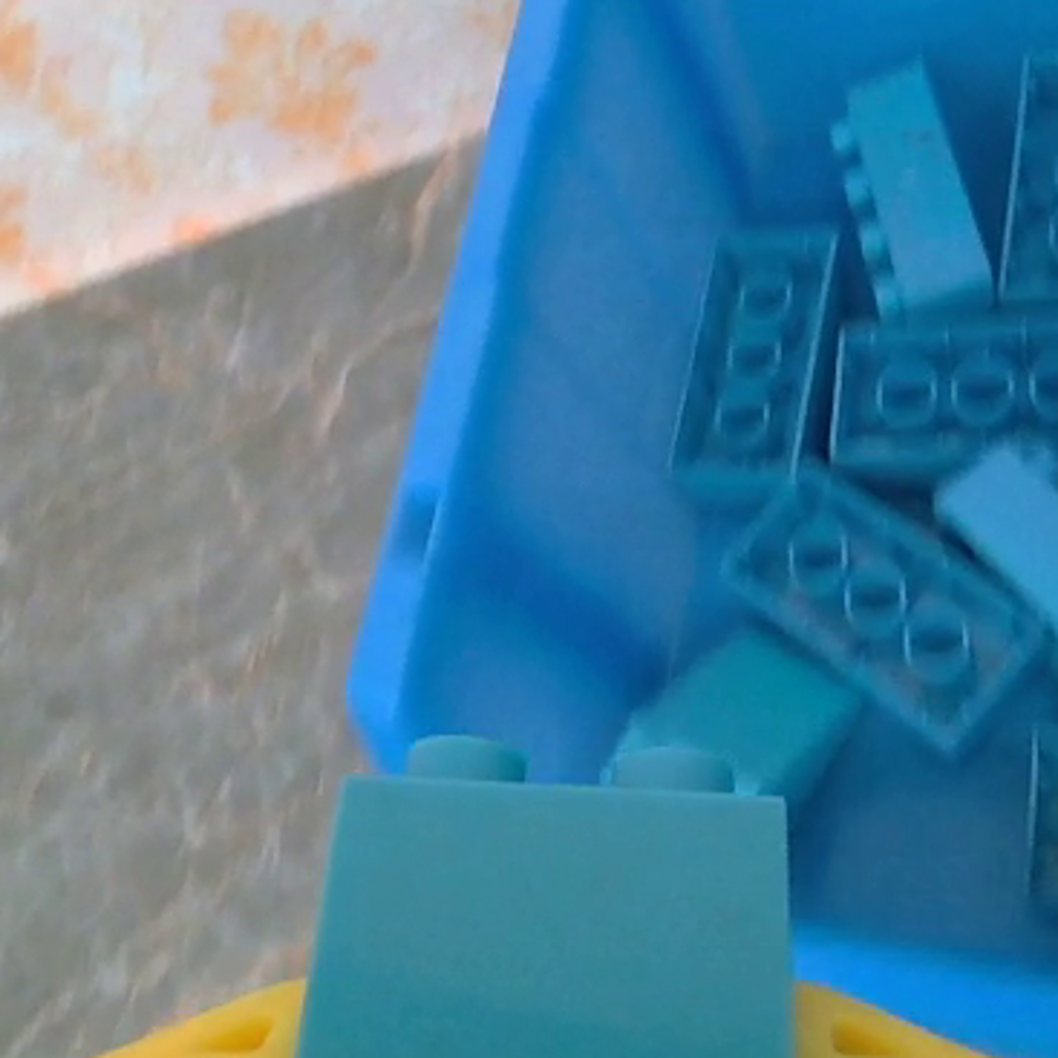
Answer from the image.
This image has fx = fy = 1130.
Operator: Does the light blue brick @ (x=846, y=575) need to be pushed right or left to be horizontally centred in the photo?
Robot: Left
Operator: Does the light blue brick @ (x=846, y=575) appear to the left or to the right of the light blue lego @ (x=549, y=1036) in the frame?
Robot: Right
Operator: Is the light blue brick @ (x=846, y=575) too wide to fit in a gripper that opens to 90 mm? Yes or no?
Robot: No
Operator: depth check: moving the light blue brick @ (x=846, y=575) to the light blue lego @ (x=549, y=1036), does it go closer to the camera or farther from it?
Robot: Closer
